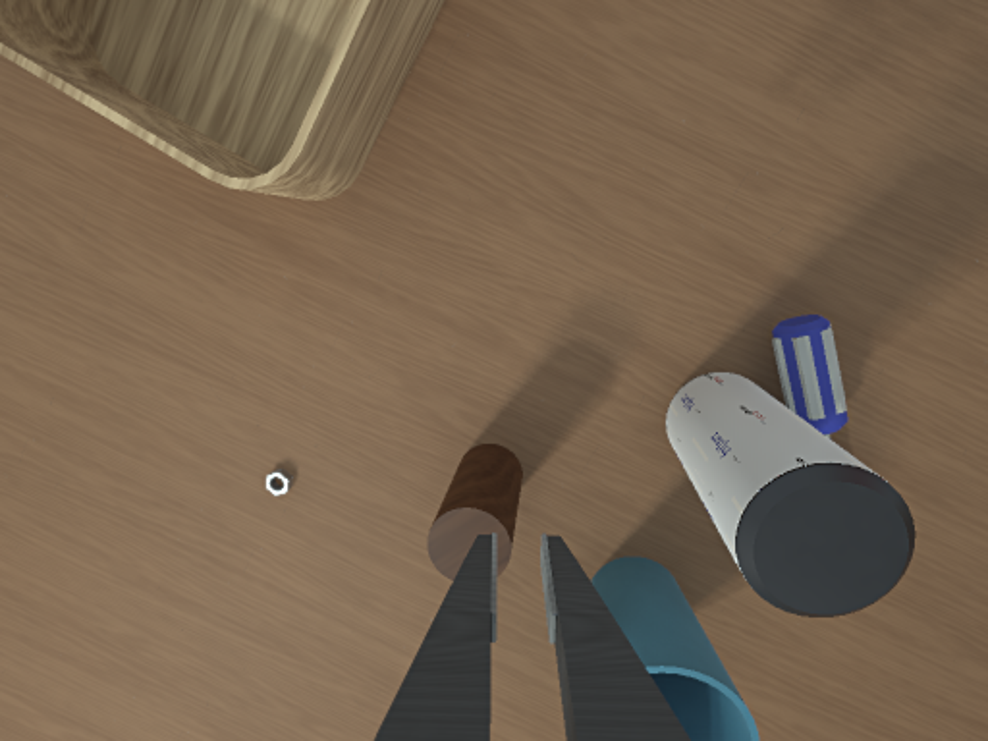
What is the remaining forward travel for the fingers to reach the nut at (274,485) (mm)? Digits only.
174
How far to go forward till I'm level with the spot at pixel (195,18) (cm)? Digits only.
20.9
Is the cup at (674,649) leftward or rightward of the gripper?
right
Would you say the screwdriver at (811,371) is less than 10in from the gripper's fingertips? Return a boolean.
true
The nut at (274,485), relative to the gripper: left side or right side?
left
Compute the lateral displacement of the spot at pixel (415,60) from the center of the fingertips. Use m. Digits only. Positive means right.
-0.045
